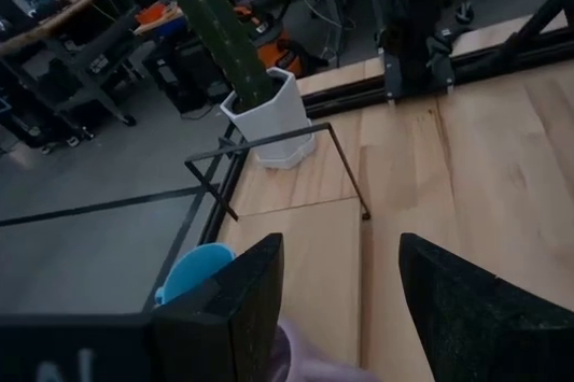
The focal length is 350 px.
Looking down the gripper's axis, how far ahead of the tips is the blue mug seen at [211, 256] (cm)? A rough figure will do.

~25 cm

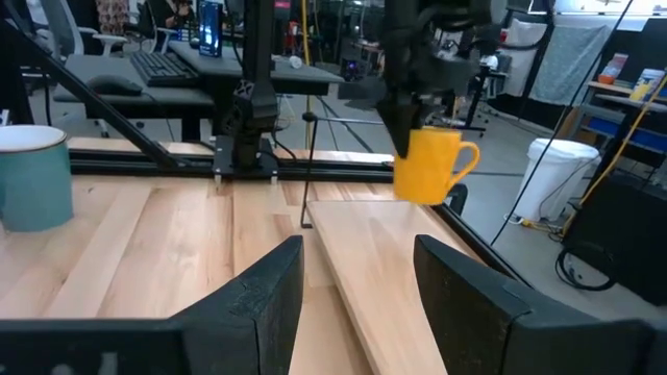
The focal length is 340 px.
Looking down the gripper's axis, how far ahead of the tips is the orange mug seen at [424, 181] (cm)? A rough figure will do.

~33 cm

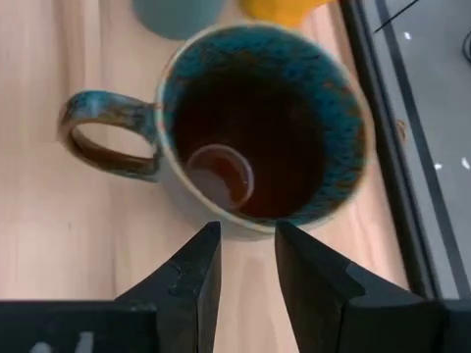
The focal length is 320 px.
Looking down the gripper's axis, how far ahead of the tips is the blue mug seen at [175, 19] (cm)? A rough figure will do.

~18 cm

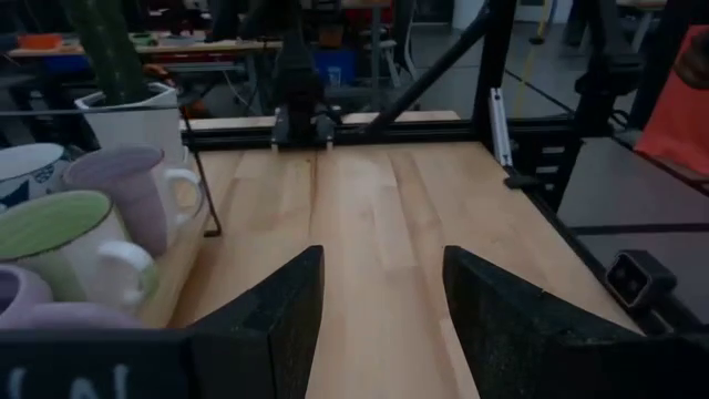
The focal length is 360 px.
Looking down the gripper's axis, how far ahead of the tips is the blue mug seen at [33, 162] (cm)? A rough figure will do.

~23 cm

